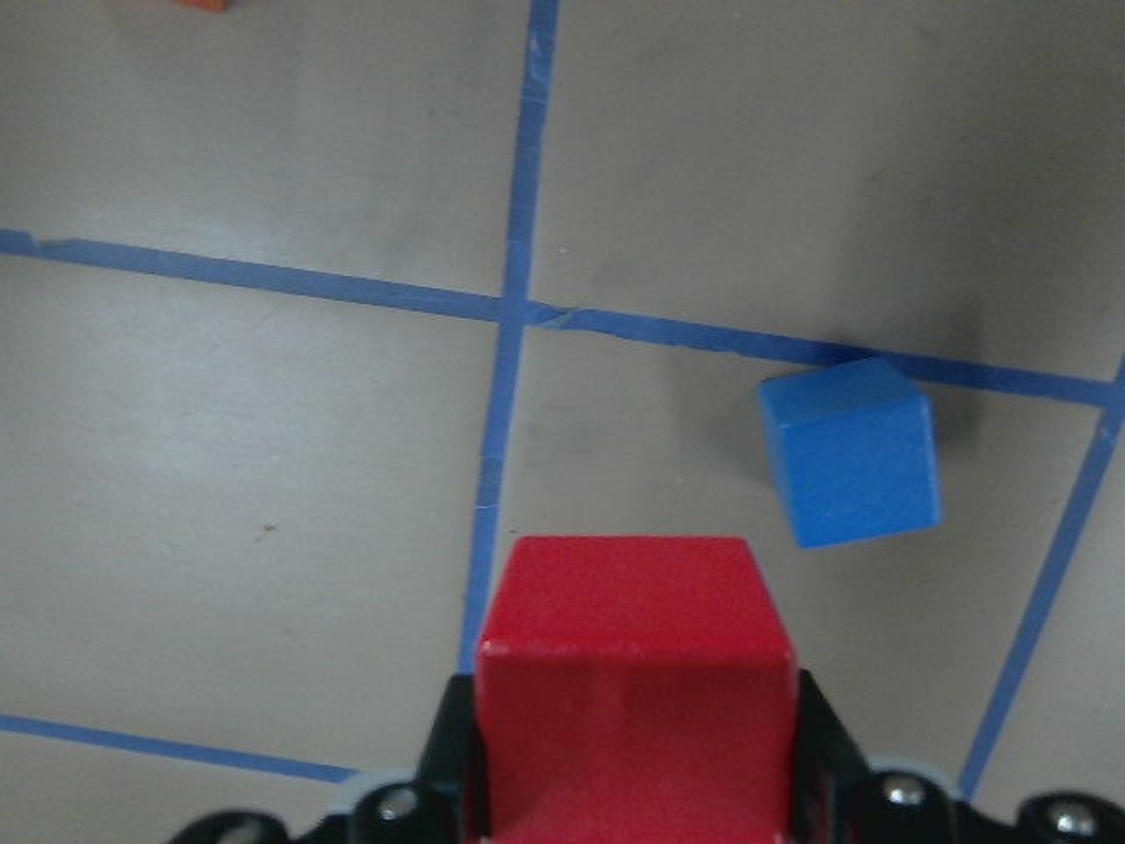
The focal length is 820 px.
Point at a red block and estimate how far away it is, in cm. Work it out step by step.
Pixel: (638, 669)
Endpoints: (475, 691), (795, 691)
Apparent size = 795 - 475 = 320 px
True size ≈ 5.0 cm
Depth = focal length · true size / apparent size = 820 · 5.0 / 320 = 12.8 cm
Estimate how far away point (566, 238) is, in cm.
30.7
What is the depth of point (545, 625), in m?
0.132
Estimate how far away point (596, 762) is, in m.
0.127
